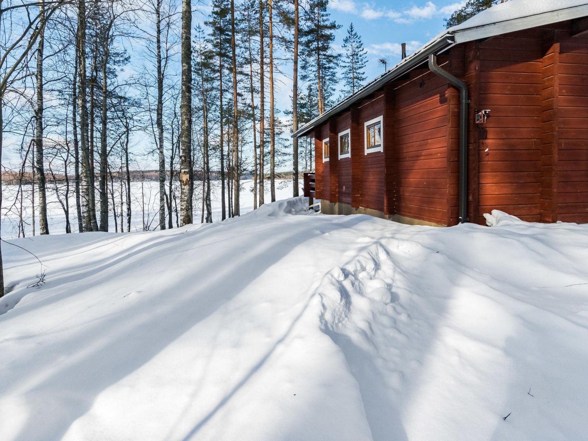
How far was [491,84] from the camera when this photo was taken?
16.9ft

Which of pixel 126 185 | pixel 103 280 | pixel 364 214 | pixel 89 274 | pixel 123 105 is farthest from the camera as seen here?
pixel 126 185

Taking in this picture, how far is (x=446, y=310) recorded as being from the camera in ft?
9.02

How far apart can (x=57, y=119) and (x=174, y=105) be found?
8135mm

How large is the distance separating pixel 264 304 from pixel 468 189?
4.19m

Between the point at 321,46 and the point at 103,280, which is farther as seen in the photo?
the point at 321,46

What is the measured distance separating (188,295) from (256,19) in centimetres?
1662

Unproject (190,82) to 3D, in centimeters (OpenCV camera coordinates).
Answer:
(-242, -324, 761)

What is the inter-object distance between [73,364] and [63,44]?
4295 millimetres

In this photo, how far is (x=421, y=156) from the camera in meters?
6.32

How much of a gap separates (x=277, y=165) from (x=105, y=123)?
16894 mm

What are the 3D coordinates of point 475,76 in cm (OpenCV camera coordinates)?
(283, -224, 505)

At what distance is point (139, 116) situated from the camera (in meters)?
16.8

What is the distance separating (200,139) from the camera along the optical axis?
22.2 m

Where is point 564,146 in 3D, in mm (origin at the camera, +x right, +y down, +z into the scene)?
(4225, -1155, 5074)

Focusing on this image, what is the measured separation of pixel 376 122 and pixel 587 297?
239 inches

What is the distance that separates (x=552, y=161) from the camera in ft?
16.6

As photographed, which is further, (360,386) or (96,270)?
(96,270)

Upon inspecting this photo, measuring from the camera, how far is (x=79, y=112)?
436 inches

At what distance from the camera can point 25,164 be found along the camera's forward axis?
17.3 ft

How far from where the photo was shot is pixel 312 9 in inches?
574

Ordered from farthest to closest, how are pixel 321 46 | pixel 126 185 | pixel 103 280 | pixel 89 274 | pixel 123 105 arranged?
1. pixel 126 185
2. pixel 321 46
3. pixel 123 105
4. pixel 89 274
5. pixel 103 280

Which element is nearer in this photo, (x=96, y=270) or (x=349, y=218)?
(x=96, y=270)
